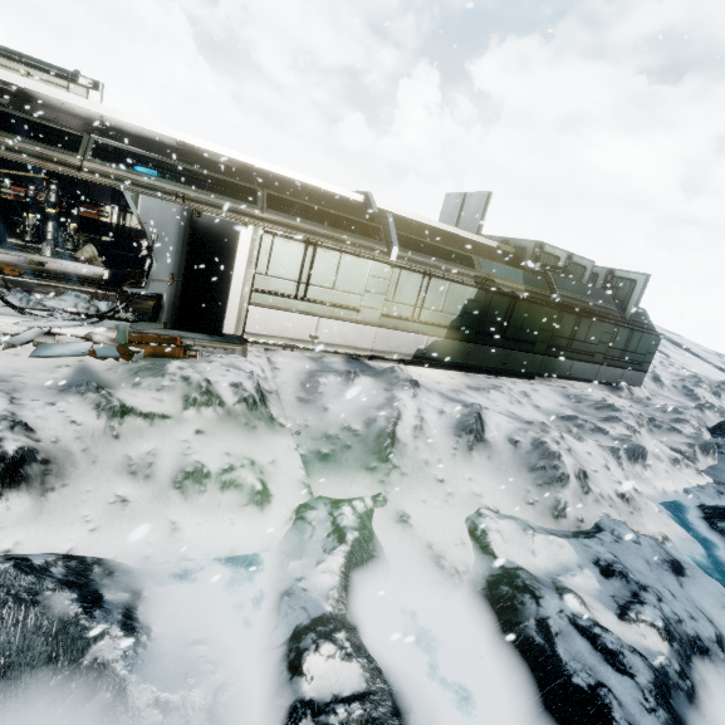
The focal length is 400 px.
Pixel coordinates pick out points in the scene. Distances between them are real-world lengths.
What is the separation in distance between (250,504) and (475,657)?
337 centimetres

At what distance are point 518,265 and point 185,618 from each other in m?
15.5

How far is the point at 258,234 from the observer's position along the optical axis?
373 inches

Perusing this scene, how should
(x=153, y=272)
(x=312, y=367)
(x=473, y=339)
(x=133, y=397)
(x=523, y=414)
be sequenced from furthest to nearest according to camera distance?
(x=473, y=339) > (x=523, y=414) > (x=312, y=367) > (x=153, y=272) > (x=133, y=397)

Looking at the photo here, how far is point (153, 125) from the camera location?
33.9ft

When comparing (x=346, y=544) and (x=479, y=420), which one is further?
(x=479, y=420)

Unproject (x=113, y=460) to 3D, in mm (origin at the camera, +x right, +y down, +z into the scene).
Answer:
(-3264, 1275, 5441)

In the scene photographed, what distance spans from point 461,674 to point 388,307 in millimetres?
8524

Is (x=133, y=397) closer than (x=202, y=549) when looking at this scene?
No

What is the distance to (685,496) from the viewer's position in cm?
1054

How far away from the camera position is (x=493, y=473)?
8.10 metres

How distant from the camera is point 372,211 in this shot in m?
12.5

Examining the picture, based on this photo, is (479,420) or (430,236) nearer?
(479,420)

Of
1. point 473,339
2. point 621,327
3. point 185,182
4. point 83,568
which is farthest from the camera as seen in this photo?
point 621,327

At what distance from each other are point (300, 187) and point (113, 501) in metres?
9.73

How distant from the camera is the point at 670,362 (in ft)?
100

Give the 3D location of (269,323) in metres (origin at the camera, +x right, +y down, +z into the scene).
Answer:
(-2.33, -1.01, 10.19)

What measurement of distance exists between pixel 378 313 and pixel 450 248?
3.71 m

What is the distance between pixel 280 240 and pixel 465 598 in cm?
807

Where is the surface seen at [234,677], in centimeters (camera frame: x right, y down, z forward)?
(-119, 294, 391)

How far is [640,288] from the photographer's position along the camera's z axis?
16.6 m

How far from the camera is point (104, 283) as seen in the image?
1373 centimetres

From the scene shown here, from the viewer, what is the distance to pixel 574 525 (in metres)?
7.48
